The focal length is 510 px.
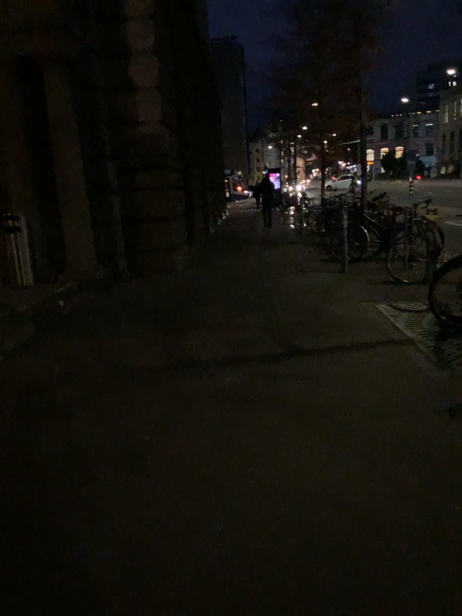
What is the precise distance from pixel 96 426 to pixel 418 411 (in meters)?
2.02

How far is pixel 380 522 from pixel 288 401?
4.24 feet

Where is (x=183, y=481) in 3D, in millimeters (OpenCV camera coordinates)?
(-234, 896, 2537)

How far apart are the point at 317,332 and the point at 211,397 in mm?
1689

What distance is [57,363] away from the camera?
4.41 meters

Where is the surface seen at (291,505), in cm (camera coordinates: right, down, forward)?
(28, 93, 232)

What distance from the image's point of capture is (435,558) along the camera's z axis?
1966 mm

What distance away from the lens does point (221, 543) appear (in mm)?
2090

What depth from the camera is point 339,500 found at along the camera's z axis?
2.34 m

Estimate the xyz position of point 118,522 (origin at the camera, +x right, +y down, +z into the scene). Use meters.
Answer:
(-0.50, 0.98, 2.26)

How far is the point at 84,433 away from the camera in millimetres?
3102

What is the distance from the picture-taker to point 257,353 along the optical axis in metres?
4.40

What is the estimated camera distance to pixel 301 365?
408 centimetres

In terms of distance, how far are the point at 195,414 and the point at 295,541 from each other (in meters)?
1.34

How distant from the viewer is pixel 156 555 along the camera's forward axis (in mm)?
2039

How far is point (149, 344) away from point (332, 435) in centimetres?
231

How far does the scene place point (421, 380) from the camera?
3.69m
